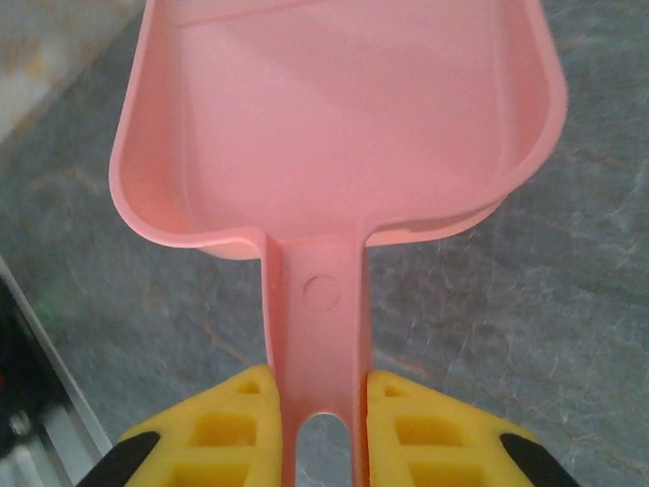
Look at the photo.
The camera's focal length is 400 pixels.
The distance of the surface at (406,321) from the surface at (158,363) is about 7.8in.
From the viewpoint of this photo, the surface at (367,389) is 3.1in away.
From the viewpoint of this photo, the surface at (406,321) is 10.3in away.
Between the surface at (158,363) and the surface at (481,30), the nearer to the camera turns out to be the surface at (481,30).
